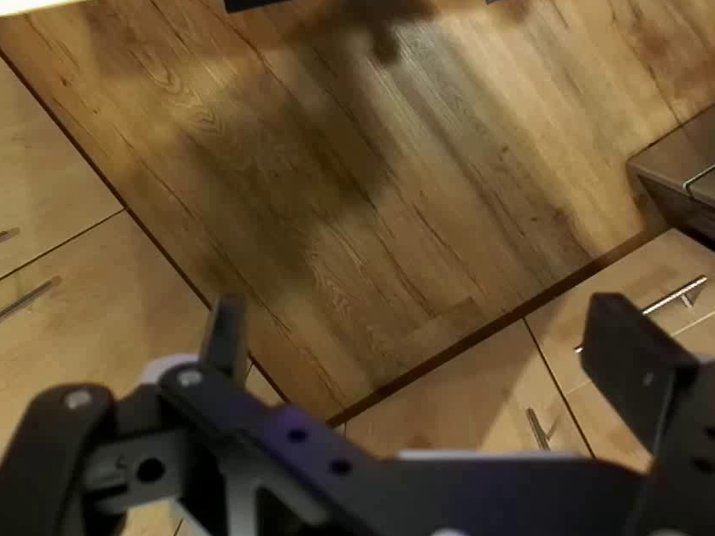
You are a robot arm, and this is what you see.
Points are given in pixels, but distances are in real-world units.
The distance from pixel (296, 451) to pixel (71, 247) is 1028 mm.
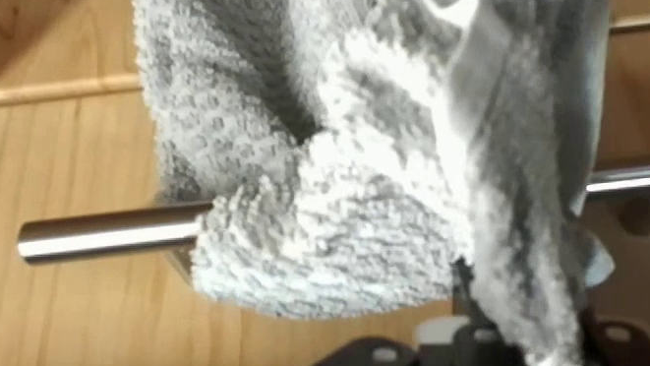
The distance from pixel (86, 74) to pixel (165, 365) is 119 mm.
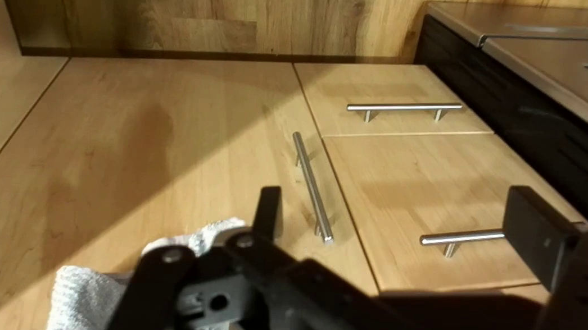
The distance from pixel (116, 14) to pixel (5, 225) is 532 mm.
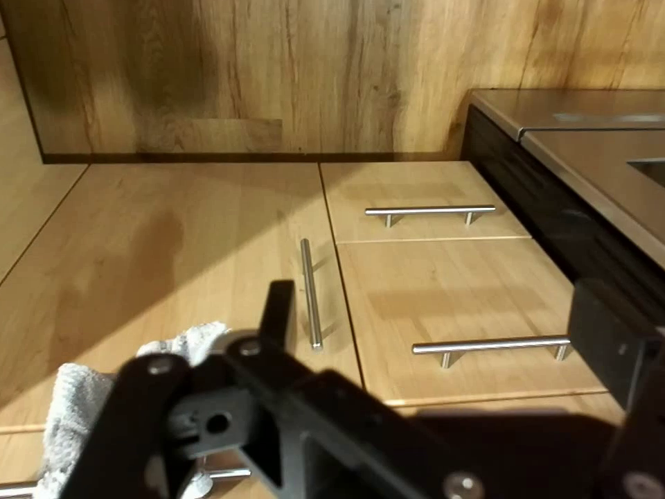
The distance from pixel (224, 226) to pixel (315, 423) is 712 mm.
